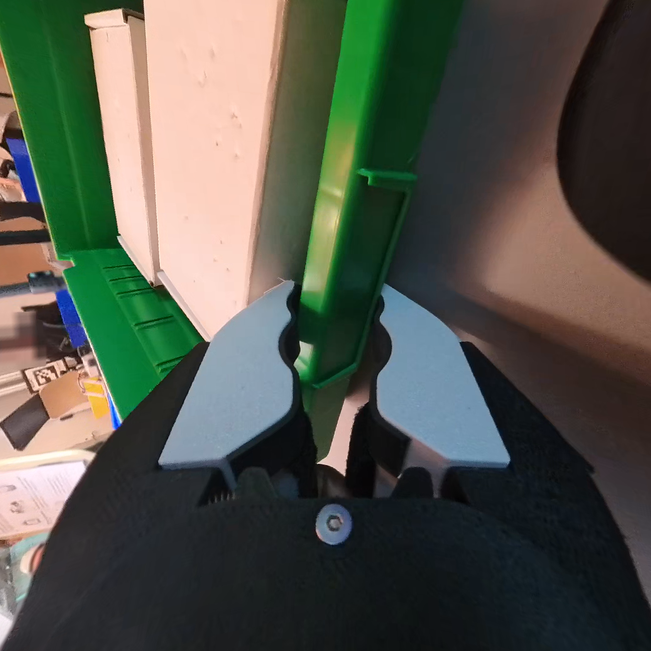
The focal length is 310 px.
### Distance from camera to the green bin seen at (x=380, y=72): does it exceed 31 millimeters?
yes

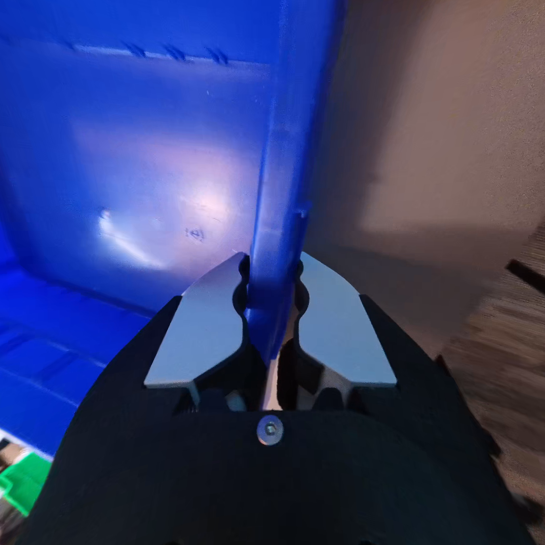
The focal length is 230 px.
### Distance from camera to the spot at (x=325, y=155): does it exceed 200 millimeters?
no

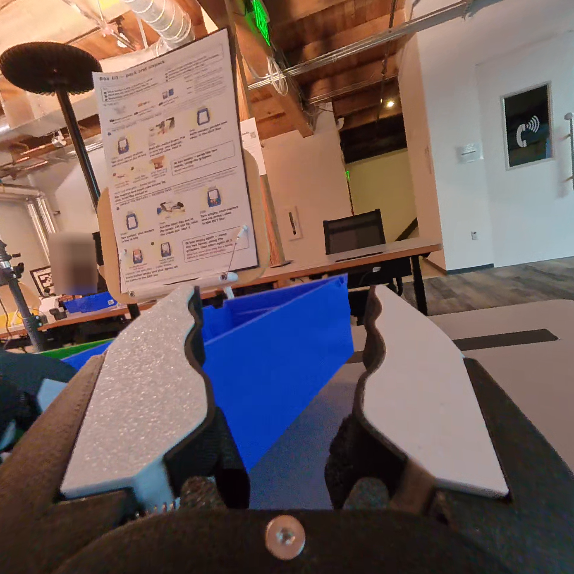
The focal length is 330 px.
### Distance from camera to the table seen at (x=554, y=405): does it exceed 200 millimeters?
yes

